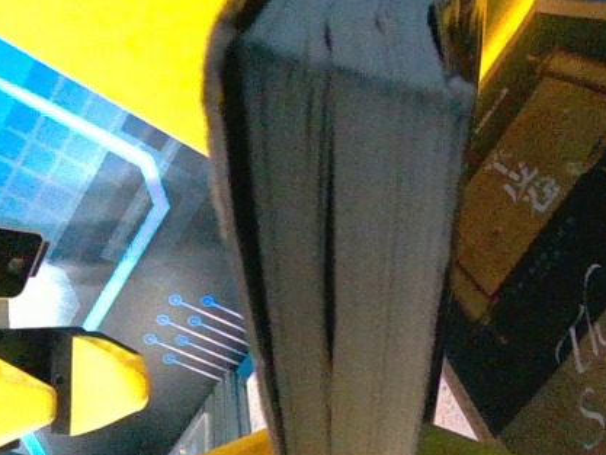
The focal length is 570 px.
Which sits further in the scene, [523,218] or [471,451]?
[523,218]

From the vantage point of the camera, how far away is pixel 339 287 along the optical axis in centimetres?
4.9

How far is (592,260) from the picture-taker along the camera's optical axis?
0.17 metres

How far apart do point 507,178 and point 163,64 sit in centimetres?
15.2

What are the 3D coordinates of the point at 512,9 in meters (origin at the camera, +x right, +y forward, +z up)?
(0.099, 0.262, 0.103)

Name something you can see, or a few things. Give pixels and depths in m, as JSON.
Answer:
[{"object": "brown cover", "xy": [605, 320], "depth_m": 0.152}]

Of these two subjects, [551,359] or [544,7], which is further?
[544,7]

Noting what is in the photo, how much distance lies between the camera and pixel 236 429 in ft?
2.41

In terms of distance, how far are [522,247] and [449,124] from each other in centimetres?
16.6

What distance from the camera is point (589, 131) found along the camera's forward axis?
0.625ft

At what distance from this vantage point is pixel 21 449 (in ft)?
2.85

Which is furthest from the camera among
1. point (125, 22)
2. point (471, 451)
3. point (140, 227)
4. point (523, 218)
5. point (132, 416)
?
point (132, 416)

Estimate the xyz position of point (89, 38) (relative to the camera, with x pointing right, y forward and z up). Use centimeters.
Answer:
(-8.7, 24.1, 7.8)

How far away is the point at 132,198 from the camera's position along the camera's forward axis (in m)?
0.73

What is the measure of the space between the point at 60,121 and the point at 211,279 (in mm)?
272

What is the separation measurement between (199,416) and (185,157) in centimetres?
39.7

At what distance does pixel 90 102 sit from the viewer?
67.5cm

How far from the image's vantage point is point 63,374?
349 millimetres
